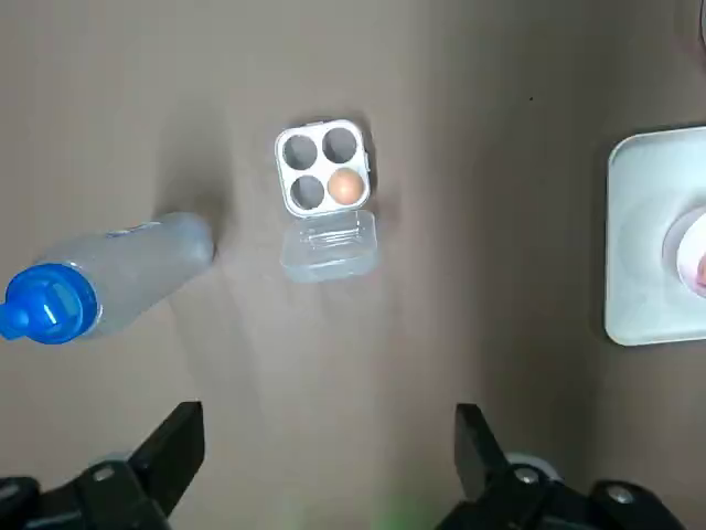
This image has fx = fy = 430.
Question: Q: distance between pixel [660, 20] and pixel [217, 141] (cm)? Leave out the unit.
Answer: 52.6

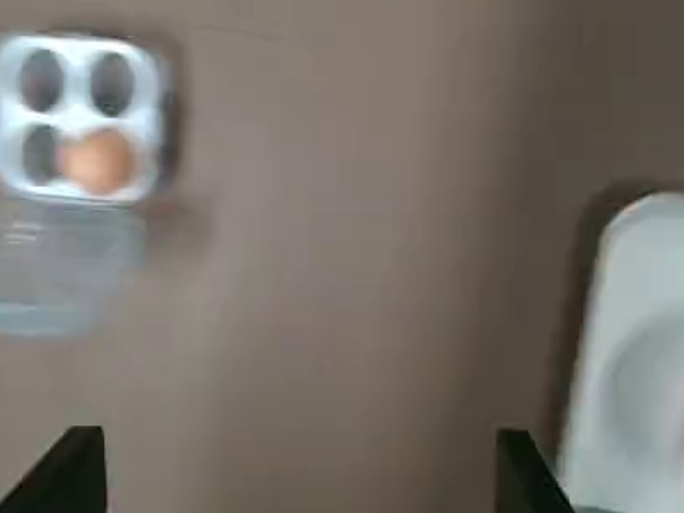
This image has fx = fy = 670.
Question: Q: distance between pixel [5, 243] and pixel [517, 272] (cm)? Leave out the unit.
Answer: 34.3

